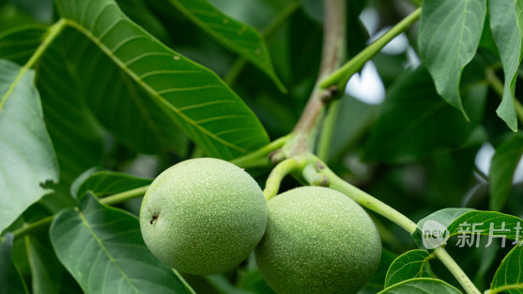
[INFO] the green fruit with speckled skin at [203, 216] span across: 4 centimetres
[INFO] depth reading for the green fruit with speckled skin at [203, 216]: 35 centimetres
